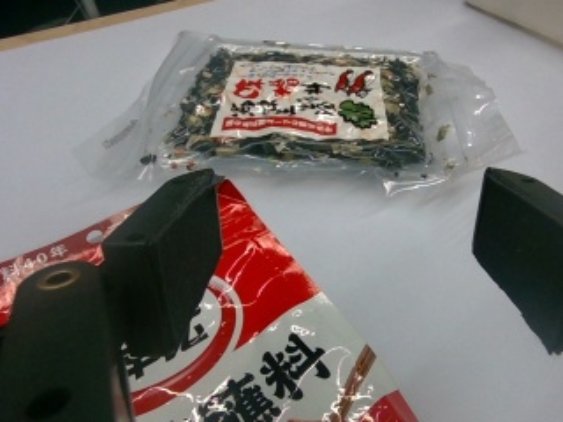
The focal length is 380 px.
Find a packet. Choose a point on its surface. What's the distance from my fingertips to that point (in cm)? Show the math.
Where the fingertips would meet: pixel (342, 194), depth ≈ 10.8 cm
Packet: pixel (266, 106), depth ≈ 27.3 cm
Forward = object depth − fingertip depth = 27.3 − 10.8 = 16.5 cm
Right of the fingertips ≈ -4.7 cm
Down from the fingertips ≈ -7.1 cm
Total distance = √(forward² + right² + down²) = √(16.5² + (-4.7)² + (-7.1)²) = 18.6 cm
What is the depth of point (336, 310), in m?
0.19
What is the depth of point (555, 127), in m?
0.30
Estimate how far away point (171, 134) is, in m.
0.25
